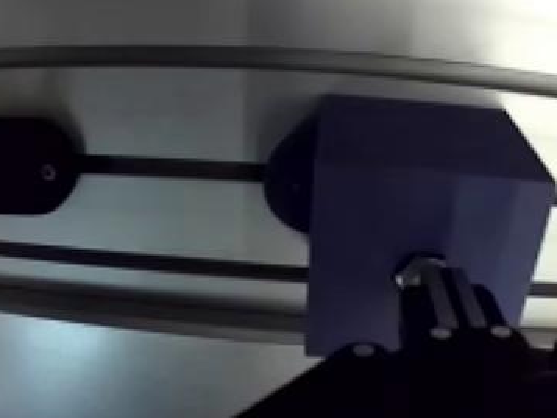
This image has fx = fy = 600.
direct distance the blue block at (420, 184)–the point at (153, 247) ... 0.147 m.
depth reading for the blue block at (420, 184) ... 0.173 m.
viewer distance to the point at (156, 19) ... 0.227 m.
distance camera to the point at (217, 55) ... 0.239 m.
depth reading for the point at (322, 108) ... 0.217 m.
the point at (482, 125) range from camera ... 0.208 m.
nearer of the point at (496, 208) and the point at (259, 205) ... The point at (496, 208).
